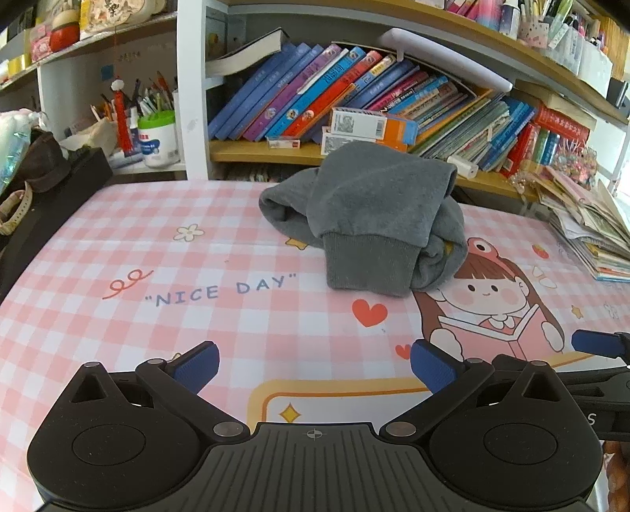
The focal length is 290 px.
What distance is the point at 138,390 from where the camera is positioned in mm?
75

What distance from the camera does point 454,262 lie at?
27.2cm

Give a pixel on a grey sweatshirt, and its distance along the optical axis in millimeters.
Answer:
[369,212], 284 millimeters

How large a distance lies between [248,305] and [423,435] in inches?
8.98

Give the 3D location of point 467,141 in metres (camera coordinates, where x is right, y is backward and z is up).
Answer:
(0.304, -0.490, 0.260)

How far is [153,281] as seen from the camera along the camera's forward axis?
277 mm

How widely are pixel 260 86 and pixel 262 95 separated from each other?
0.056 feet

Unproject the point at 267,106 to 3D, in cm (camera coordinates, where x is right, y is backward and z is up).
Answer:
(-8.5, -45.7, 29.2)

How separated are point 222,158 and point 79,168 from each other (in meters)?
0.27

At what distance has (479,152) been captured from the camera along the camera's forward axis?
1.667 feet

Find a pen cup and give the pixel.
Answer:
[153, 134]

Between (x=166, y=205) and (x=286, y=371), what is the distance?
0.32 m

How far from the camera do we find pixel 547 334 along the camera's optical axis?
26.2cm

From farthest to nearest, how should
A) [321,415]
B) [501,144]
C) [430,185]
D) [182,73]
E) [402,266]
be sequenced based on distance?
1. [501,144]
2. [182,73]
3. [402,266]
4. [430,185]
5. [321,415]

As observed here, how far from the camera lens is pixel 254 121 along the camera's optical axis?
1.555 ft

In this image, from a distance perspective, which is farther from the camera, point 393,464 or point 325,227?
point 325,227

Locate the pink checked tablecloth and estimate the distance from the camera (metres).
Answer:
[157, 251], 0.312 metres

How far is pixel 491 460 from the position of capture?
1.64 inches

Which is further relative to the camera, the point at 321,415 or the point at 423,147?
the point at 423,147

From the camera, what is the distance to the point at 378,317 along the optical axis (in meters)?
0.27
